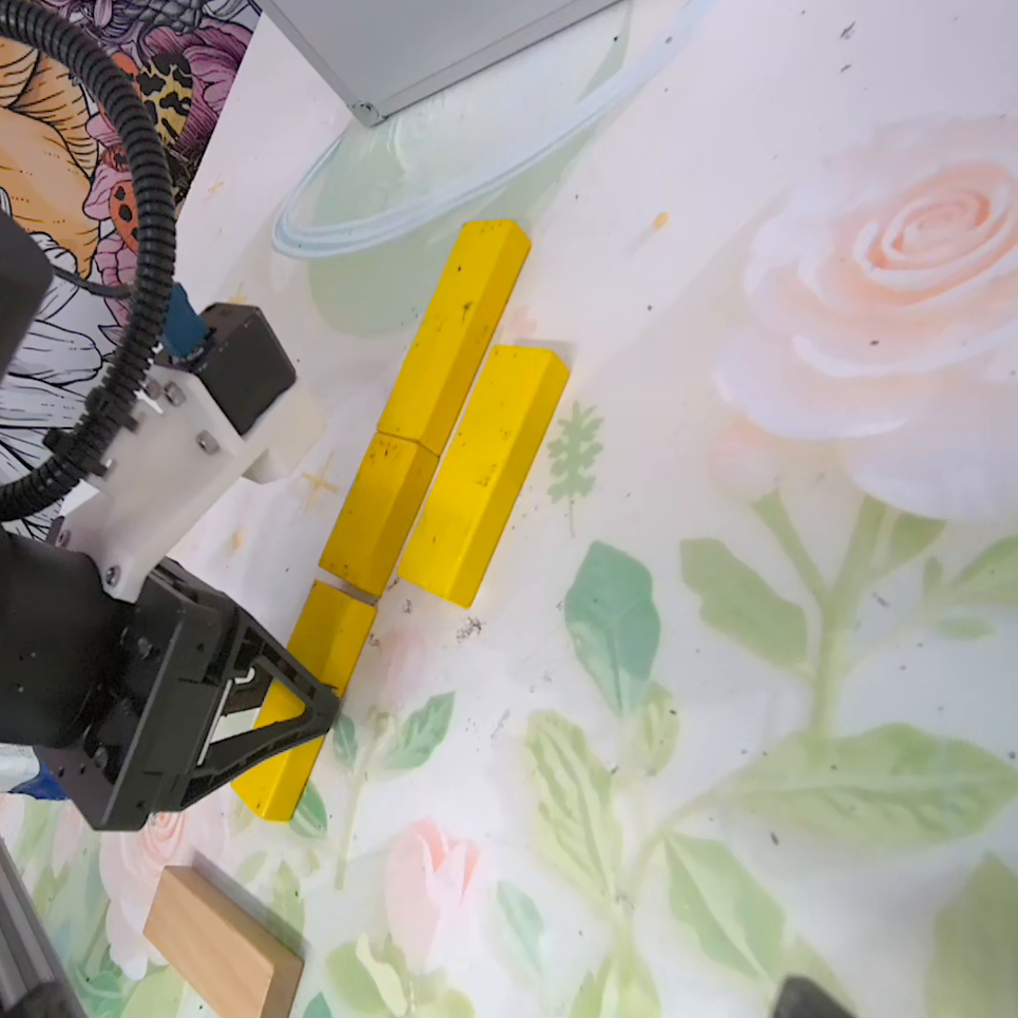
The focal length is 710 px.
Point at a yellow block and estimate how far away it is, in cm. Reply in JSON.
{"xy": [518, 391], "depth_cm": 25.7}
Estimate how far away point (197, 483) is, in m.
0.23
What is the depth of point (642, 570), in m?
0.22
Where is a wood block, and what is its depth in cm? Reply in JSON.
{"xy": [216, 945], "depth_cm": 28.4}
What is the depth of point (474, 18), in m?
0.33
